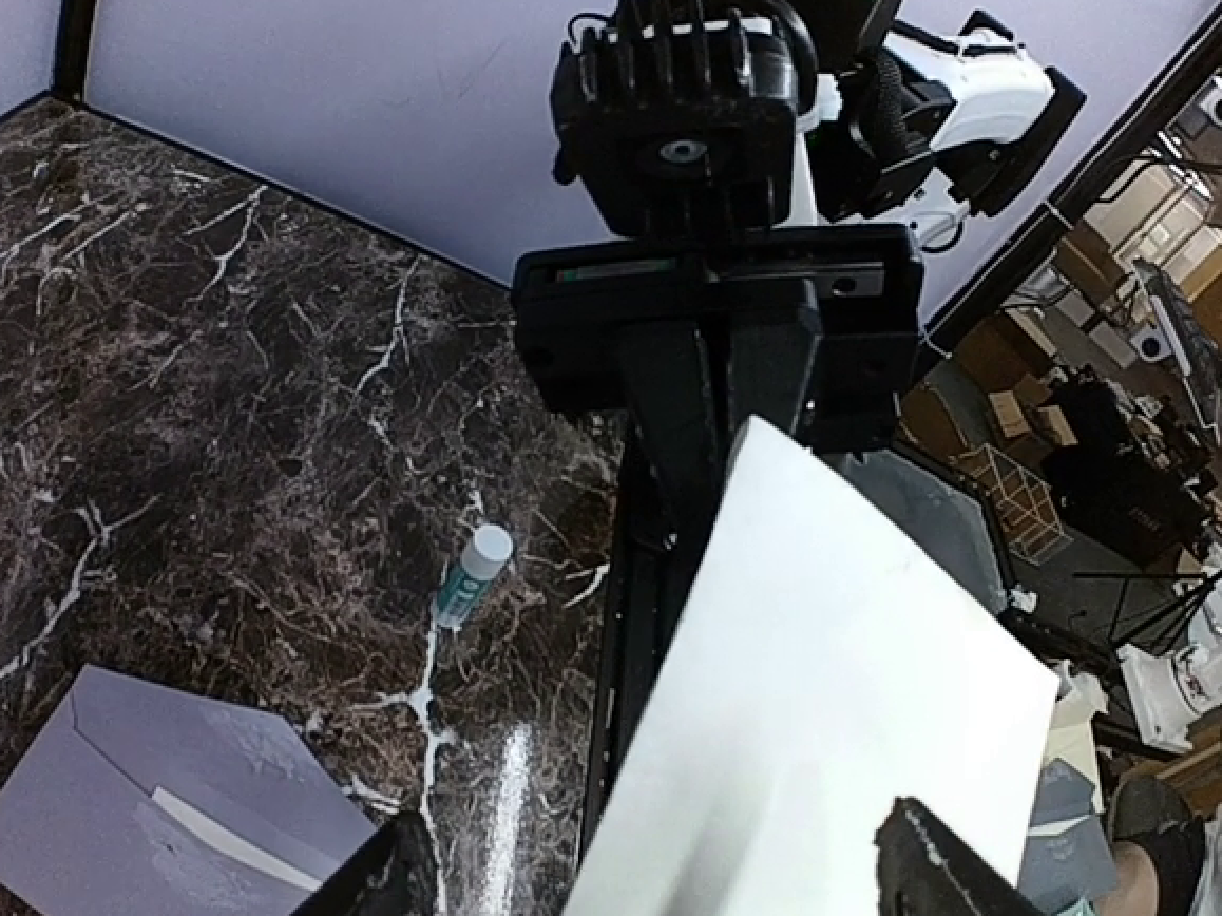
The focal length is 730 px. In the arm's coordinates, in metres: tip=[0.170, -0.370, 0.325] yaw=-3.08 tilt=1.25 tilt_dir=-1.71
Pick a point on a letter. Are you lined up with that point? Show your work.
Letter: at (830, 733)
Going straight down, the gripper lands at: (648, 849)
Offset right in the image ≈ 0.036 m
Offset up in the image ≈ 0.024 m
Image right, in the arm's axes = (cos(yaw), sin(yaw)) = (cos(-3.08), sin(-3.08)) = (-0.998, -0.062)
Image up, in the arm's axes = (-sin(yaw), cos(yaw)) = (0.062, -0.998)
Move = offset right × image right + offset up × image up = 0.036 × (-0.998, -0.062) + 0.024 × (0.062, -0.998) = (-0.034, -0.026) m
Goal = tip + move = (0.170, -0.370) + (-0.034, -0.026) = (0.136, -0.396) m
Length of the move = √((-0.034)² + (-0.026)²) = 0.043 m
Lined up (within 0.02 m)? 0.043 ≥ 0.02, so no
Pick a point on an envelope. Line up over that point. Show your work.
Envelope: at (174, 817)
Going straight down, the gripper lands at: (648, 849)
Offset right in the image ≈ -0.100 m
Offset up in the image ≈ 0.042 m
Image right, in the arm's axes = (cos(yaw), sin(yaw)) = (cos(-3.08), sin(-3.08)) = (-0.998, -0.062)
Image up, in the arm's axes = (-sin(yaw), cos(yaw)) = (0.062, -0.998)
Move = offset right × image right + offset up × image up = -0.100 × (-0.998, -0.062) + 0.042 × (0.062, -0.998) = (0.102, -0.036) m
Goal = tip + move = (0.170, -0.370) + (0.102, -0.036) = (0.272, -0.406) m
Length of the move = √(0.102² + (-0.036)²) = 0.108 m
Already lined up (within 0.02 m)? 0.108 ≥ 0.02, so no
